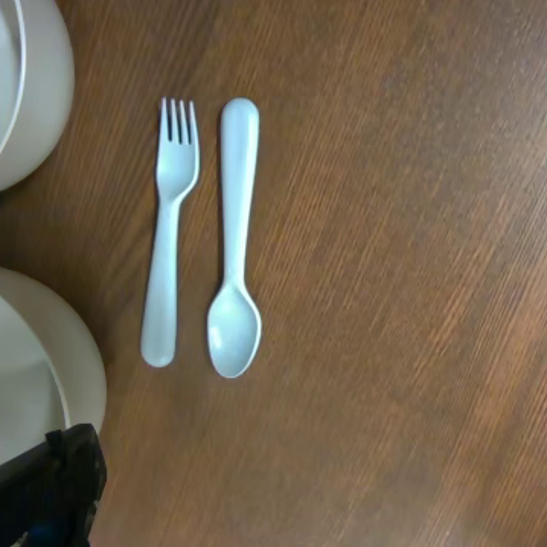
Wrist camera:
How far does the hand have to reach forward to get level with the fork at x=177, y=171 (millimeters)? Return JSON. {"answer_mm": 215}
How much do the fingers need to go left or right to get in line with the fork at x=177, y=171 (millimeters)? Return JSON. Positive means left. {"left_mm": 97}
